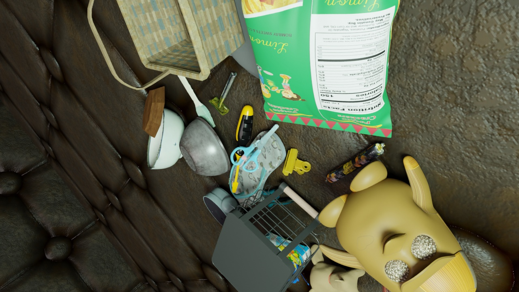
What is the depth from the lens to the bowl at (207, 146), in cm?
84.5
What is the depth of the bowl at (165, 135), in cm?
91.6
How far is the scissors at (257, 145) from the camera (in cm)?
71.2
